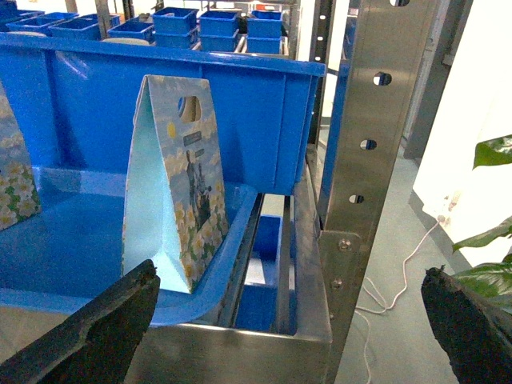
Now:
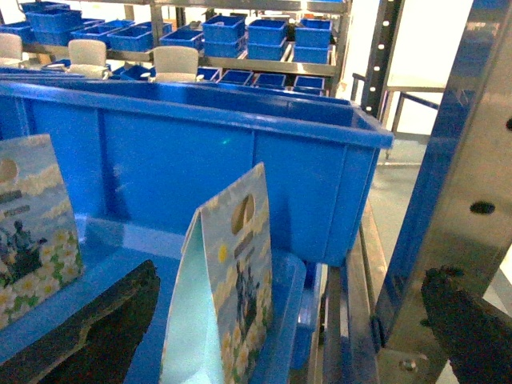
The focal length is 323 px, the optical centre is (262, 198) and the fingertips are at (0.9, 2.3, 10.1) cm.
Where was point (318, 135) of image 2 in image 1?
[260, 66]
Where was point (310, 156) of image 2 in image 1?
[255, 87]
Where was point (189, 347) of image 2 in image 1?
[148, 227]
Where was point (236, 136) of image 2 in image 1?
[185, 74]
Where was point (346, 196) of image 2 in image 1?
[289, 125]
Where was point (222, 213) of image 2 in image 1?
[168, 92]
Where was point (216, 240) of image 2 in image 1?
[164, 115]
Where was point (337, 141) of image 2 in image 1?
[277, 70]
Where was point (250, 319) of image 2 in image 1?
[203, 216]
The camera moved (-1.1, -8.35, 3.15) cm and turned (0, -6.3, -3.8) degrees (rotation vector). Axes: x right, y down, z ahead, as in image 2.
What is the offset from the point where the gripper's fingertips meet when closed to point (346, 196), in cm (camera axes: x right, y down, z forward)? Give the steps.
Same point in image 1: (289, 125)
Lens distortion: small
With the camera's turn undone = (289, 125) rotated by (0, 6.3, 3.8) degrees = (330, 127)
Shift in y = 127 - 196 = -69 px
Pixels from centre = 127 - 198 = -71 px
Depth = (focal length · move down - pixels from centre · move ahead) / shift = (323 · (-8.35) - (-71) · 3.15) / (-69) = (-2697.05 - (-223.65)) / (-69) = -2473.4 / (-69) = 35.8 cm
Right of the camera = (x - centre x) · depth / focal length = (346 - 262) · 35.8 / 323 = 9.3 cm
Down from the camera = (y - centre y) · depth / focal length = (196 - 198) · 35.8 / 323 = -0.2 cm
Offset = (right, down, depth) - fingertips = (9.3, -0.2, 35.8) - (0.9, 2.3, 10.1) = (8.4, -2.5, 25.7) cm
If I closed now, would that point be between the fingertips? no
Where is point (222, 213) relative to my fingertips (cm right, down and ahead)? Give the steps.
Same point in image 1: (168, 92)
Lens distortion: small
With the camera's turn undone = (168, 92) rotated by (0, 6.3, 3.8) degrees = (212, 90)
Shift in y = 90 - 213 = -123 px
Pixels from centre = 90 - 198 = -108 px
Depth = (focal length · move down - pixels from centre · move ahead) / shift = (323 · (-8.35) - (-108) · 3.15) / (-123) = (-2697.05 - (-340.2)) / (-123) = -2356.85 / (-123) = 19.2 cm
Right of the camera = (x - centre x) · depth / focal length = (222 - 262) · 19.2 / 323 = -2.4 cm
Down from the camera = (y - centre y) · depth / focal length = (213 - 198) · 19.2 / 323 = 0.9 cm
Offset = (right, down, depth) - fingertips = (-2.4, 0.9, 19.2) - (0.9, 2.3, 10.1) = (-3.3, -1.4, 9.1) cm
If I closed now, would that point be between the fingertips? no
